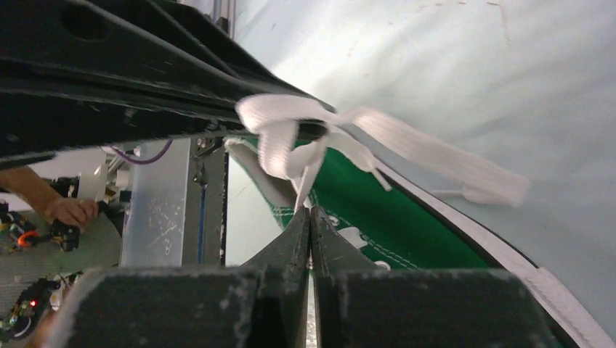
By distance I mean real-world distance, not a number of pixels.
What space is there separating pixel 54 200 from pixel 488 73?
102.1 centimetres

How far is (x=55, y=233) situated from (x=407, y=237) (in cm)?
95.2

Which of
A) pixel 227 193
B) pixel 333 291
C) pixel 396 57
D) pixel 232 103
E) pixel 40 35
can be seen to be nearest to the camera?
pixel 333 291

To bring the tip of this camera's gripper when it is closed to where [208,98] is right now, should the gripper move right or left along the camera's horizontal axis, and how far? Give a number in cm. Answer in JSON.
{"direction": "left", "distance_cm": 3.2}

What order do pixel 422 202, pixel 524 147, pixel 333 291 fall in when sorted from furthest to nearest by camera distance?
pixel 422 202 > pixel 524 147 > pixel 333 291

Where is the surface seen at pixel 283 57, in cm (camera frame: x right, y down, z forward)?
(-2.8, -12.2, 32.5)

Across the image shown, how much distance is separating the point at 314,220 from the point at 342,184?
0.073 meters

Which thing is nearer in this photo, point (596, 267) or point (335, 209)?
point (596, 267)

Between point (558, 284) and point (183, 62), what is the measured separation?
6.63 inches

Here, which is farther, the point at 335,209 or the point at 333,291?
the point at 335,209

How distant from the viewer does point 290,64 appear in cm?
31.4

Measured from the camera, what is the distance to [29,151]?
8.2 cm

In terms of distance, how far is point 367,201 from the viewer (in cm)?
18.4

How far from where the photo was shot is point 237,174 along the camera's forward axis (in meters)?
0.367

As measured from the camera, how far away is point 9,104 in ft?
0.250

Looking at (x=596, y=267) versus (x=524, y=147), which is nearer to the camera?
(x=596, y=267)

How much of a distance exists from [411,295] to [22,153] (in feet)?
0.332

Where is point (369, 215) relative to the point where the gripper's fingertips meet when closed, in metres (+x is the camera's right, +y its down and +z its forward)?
(0.035, 0.006, 0.031)

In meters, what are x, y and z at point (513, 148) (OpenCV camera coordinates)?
(0.099, -0.012, 0.152)

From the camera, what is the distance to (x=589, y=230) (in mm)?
127

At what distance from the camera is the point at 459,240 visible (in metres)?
0.155

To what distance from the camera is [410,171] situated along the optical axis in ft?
0.628

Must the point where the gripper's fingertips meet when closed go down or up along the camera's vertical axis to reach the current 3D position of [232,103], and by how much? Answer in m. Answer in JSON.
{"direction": "up", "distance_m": 0.041}

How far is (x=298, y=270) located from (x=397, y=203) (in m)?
0.113

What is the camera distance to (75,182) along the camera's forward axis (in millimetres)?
941

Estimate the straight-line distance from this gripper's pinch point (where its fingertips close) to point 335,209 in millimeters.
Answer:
44

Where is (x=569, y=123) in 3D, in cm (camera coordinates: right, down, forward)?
(11.4, -2.2, 13.6)
